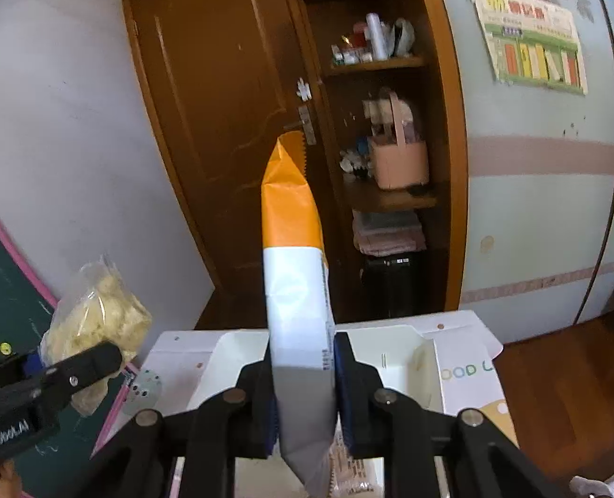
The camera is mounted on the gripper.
In terms of depth, which comes first from the camera: the point at [205, 75] or the point at [184, 220]? The point at [205, 75]
How far is the point at [184, 220] located from the point at [205, 75], in meters? Approximately 0.821 m
So how far away from us is the point at [107, 297] in this picture, in meters? Approximately 0.138 m
Where along the depth axis is the point at [148, 250], counting from the camera, in meters? Approximately 1.237 m
